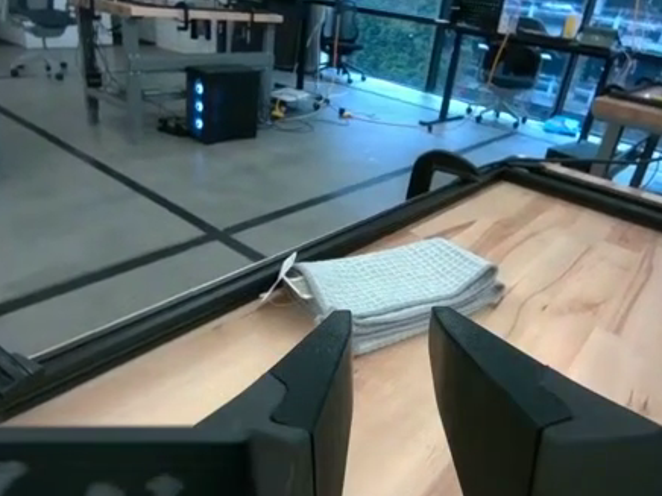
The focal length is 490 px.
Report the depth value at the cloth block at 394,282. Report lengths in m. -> About 0.43 m.
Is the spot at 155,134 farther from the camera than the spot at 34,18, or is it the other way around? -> The spot at 34,18.
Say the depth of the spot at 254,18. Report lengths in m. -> About 3.35 m.
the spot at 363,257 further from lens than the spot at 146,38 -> No.
